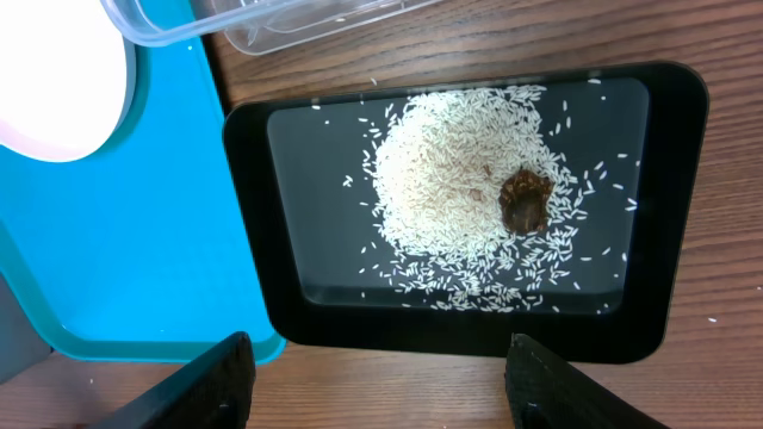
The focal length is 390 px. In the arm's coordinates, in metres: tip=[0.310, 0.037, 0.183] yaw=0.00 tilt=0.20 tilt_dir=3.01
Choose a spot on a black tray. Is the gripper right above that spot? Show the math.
Black tray: pixel (639, 113)
Where the gripper would land: (433, 159)
Gap right in the image ~ 0.120 m
Gap up in the image ~ 0.035 m
Image right, in the arm's axes = (cos(yaw), sin(yaw)) = (cos(0.00), sin(0.00)) = (1.000, 0.000)
Image up, in the arm's axes = (-sin(yaw), cos(yaw)) = (0.000, 1.000)
Move = gap right * image right + gap up * image up = 0.120 * (1.000, 0.000) + 0.035 * (0.000, 1.000) = (0.120, 0.035) m
Target = tip + move = (0.310, 0.037) + (0.120, 0.035) = (0.430, 0.072) m
Distance to move = sqrt(0.120**2 + 0.035**2) = 0.125 m
Lined up (within 0.02 m)? 0.125 >= 0.02, so no
